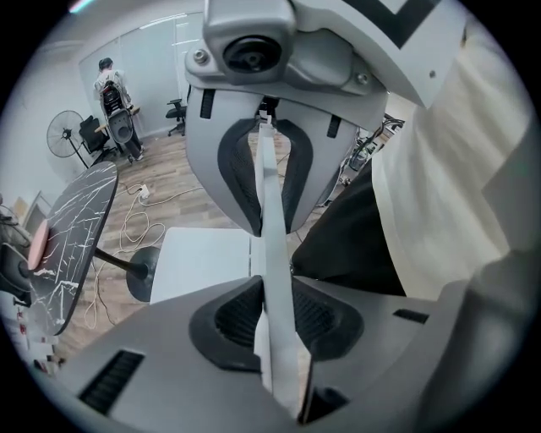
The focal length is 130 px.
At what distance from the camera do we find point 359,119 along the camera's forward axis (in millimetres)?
105

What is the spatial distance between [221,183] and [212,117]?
7.4 centimetres

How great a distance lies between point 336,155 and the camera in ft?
0.348

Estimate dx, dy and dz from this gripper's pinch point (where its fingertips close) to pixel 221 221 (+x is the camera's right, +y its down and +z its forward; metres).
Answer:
(-0.435, -0.002, 0.915)

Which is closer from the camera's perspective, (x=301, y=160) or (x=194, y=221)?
(x=301, y=160)

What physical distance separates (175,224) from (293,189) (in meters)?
1.193

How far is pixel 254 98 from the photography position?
10.4cm

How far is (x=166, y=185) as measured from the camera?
1163 millimetres

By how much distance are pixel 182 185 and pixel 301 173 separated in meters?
1.488

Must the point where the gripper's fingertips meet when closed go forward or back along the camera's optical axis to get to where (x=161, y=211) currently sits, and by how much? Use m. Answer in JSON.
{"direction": "forward", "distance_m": 0.879}

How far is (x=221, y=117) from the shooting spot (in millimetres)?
107

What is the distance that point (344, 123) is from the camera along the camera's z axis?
10.4cm

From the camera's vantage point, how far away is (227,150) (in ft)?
0.356

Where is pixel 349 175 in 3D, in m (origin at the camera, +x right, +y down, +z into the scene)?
(1.168, -0.598, 1.708)

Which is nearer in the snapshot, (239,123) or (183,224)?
(239,123)

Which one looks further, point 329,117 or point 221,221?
point 221,221

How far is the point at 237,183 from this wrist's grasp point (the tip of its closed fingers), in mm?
90

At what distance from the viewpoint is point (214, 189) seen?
0.361 feet

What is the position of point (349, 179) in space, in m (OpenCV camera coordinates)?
(1.016, -0.465, 1.494)

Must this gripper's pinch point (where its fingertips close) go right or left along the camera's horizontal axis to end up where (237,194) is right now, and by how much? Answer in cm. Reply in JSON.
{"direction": "left", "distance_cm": 3.8}

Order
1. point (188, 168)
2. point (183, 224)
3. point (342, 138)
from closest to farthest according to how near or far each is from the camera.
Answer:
point (342, 138) < point (183, 224) < point (188, 168)

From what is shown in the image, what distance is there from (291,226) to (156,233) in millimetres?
1256

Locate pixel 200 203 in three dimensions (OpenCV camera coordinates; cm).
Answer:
(-66.2, -10.9, 109.5)

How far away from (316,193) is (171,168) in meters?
1.873

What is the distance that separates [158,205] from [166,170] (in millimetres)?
581

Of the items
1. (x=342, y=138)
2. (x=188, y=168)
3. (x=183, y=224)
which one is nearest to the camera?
(x=342, y=138)

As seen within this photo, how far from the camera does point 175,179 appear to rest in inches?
48.17
